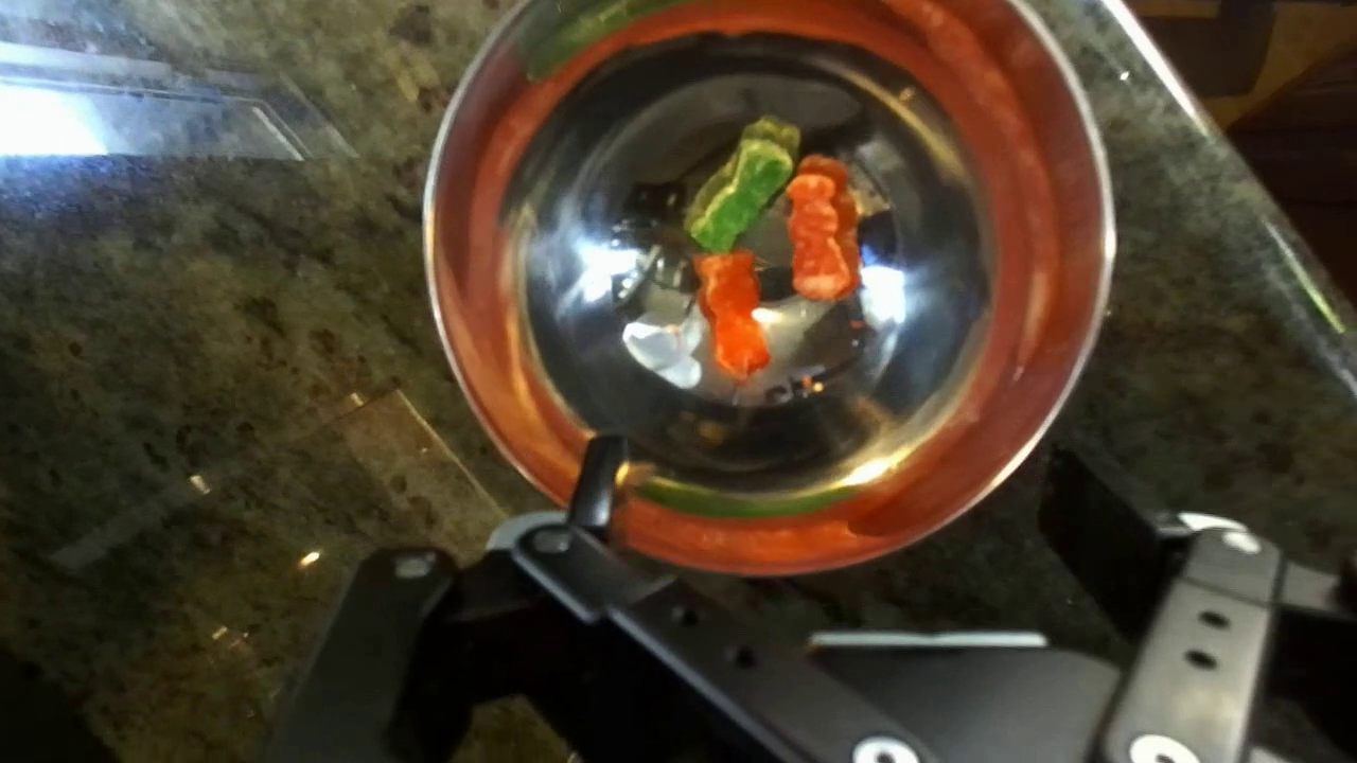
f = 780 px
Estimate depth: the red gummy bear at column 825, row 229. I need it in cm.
18.6 centimetres
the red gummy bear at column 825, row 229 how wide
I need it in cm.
1.6 centimetres
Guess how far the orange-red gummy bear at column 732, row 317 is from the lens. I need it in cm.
19.4 centimetres
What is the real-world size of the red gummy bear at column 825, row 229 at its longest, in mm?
34 millimetres
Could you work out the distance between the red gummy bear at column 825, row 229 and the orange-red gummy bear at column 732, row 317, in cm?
3.1 centimetres
